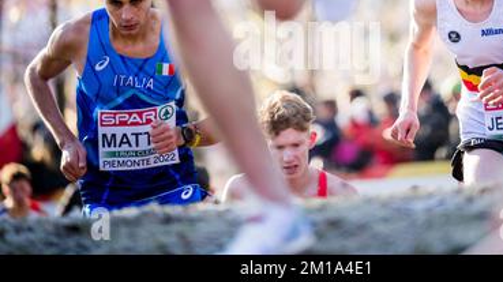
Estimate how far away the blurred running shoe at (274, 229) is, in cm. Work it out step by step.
Edges: (230, 241), (314, 241)
Physical size parallel to the image plane ≈ 24.1 cm
Size in the image = 314 - 230 = 84 px
Focal length ≈ 1170 px
Depth = focal length · physical size / size in the image = 1170 · 24.1 / 84 = 335.7 cm
